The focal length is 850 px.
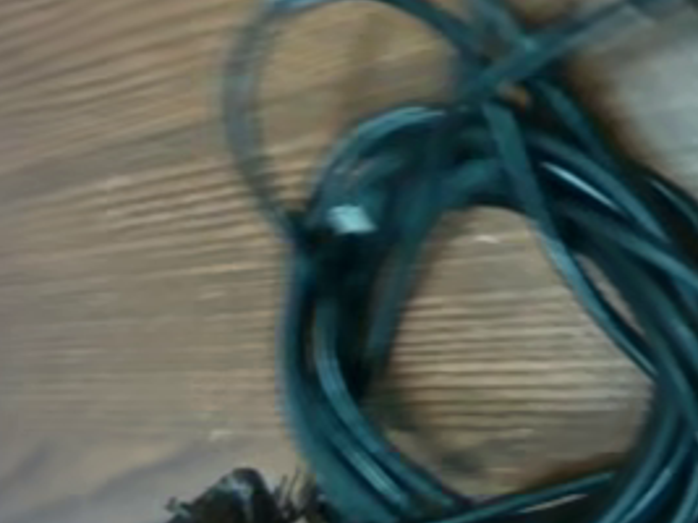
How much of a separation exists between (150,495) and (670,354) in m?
0.189

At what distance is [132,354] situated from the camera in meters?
0.279

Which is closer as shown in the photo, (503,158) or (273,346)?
(503,158)

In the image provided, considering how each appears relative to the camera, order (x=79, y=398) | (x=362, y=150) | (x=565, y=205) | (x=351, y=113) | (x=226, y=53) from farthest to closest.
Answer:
(x=79, y=398)
(x=226, y=53)
(x=351, y=113)
(x=362, y=150)
(x=565, y=205)

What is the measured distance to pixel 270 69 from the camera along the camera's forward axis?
22.6cm

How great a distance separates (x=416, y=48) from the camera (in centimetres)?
19.6

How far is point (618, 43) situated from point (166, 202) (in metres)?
0.144

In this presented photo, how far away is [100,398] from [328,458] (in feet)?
0.388

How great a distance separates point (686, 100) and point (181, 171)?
0.484ft

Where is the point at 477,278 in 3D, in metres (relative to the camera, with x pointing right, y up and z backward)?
(0.030, -0.004, -0.195)

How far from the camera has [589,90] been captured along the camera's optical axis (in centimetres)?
17.0

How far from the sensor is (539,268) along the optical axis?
0.605ft

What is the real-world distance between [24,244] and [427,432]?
16.4 centimetres

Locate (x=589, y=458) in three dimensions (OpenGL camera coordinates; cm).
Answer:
(5.3, -4.4, -18.4)

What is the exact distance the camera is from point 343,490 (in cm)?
19.6

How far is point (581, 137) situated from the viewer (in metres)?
0.157

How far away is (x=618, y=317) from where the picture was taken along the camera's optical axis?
161 millimetres

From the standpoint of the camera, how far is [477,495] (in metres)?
0.205

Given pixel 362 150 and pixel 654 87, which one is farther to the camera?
pixel 362 150

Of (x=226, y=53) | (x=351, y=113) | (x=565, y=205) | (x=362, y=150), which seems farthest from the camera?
(x=226, y=53)

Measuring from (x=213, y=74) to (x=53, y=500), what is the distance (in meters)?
0.165

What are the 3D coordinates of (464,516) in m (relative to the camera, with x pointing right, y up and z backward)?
(0.025, -0.054, -0.181)
